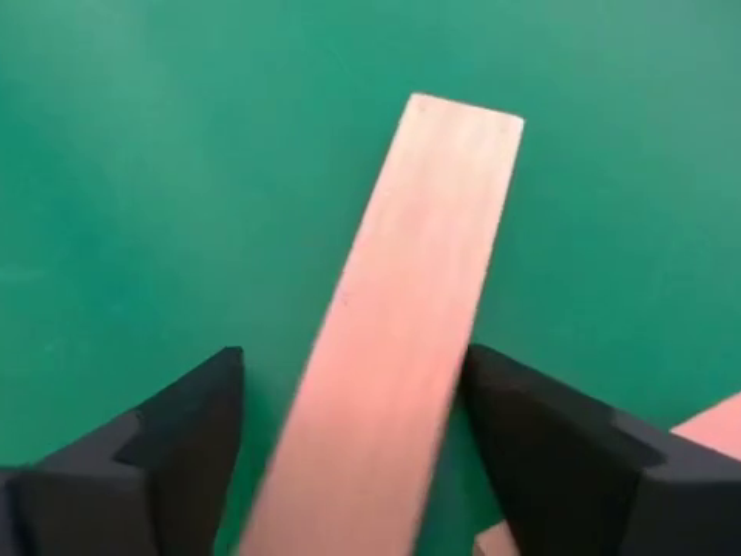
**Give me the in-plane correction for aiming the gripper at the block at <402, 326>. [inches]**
0.3 inches right, 0.7 inches up.

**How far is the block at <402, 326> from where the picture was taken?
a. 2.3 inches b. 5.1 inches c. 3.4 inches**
c

